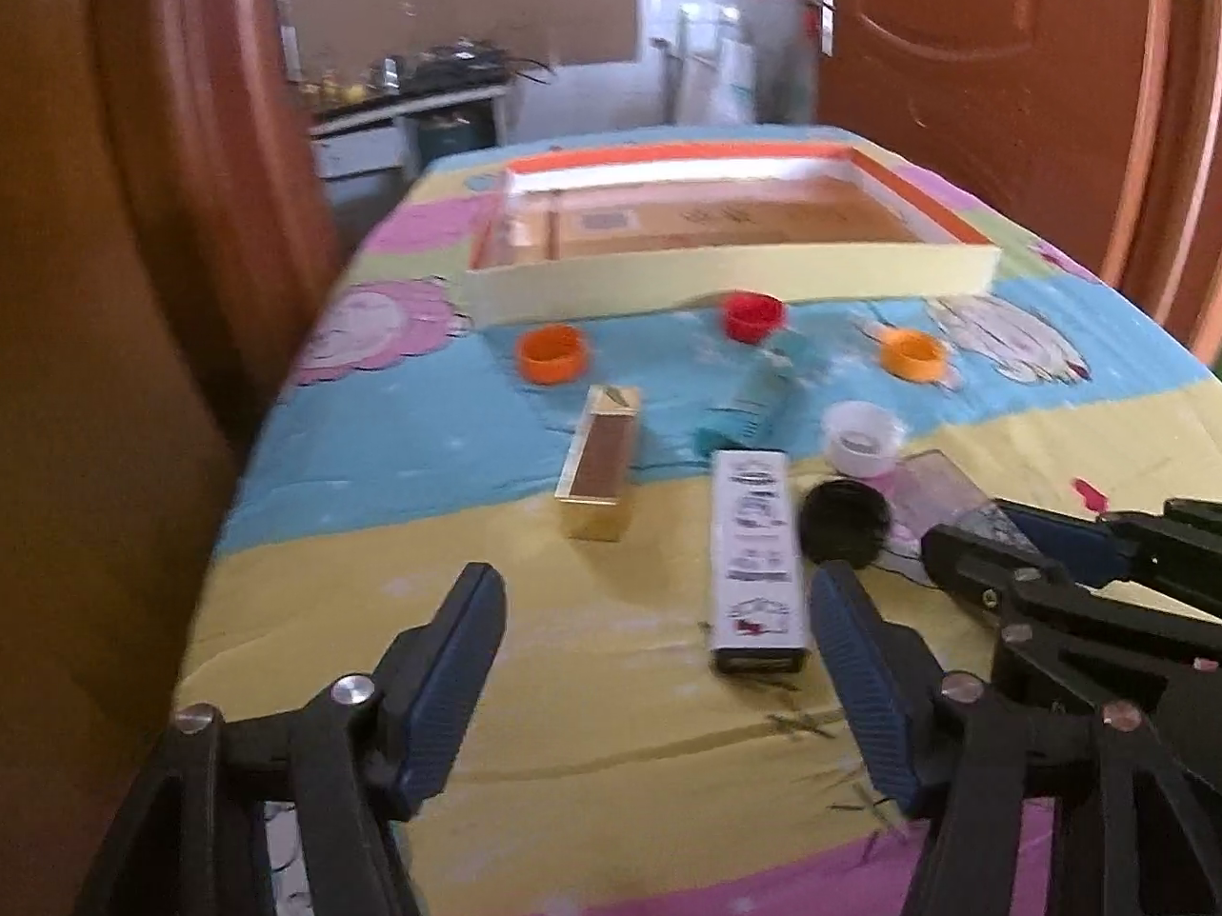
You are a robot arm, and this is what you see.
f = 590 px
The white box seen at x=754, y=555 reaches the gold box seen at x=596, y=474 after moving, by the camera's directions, 5 cm to the left, 2 cm up and 2 cm forward.
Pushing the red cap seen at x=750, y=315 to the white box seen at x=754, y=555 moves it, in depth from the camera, closer
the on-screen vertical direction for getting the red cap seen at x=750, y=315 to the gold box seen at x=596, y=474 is down
